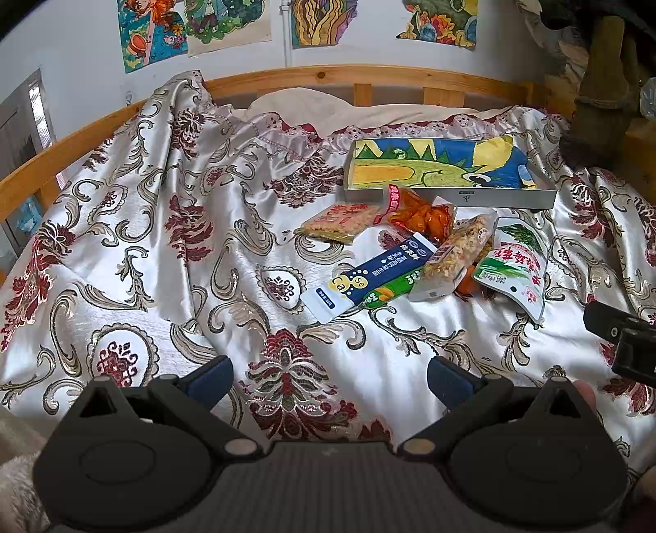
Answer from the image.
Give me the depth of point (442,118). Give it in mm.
629
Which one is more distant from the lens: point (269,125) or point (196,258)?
point (269,125)
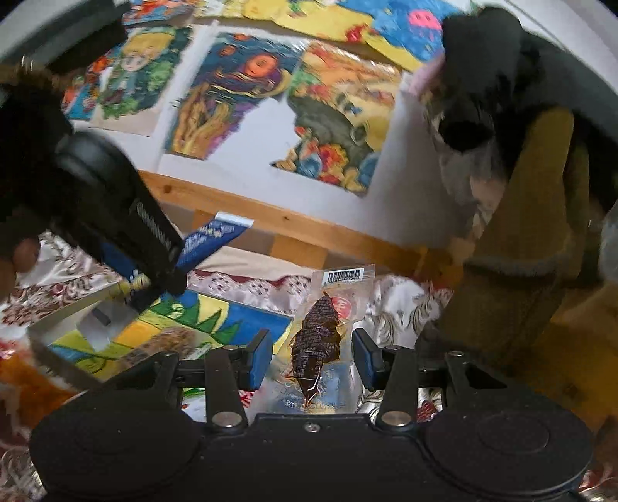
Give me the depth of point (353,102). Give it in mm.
620
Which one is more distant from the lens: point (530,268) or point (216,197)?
point (216,197)
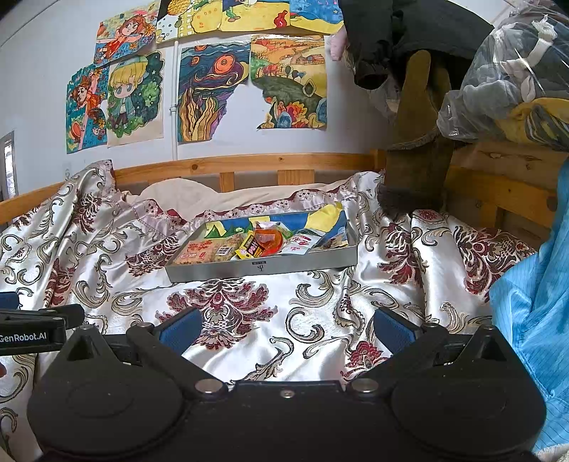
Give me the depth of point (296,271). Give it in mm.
446
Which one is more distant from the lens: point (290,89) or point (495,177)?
point (290,89)
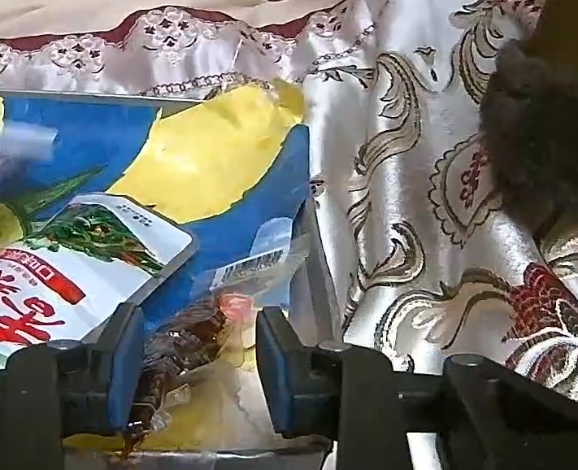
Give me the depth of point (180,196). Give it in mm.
315
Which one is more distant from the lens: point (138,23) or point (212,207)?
point (138,23)
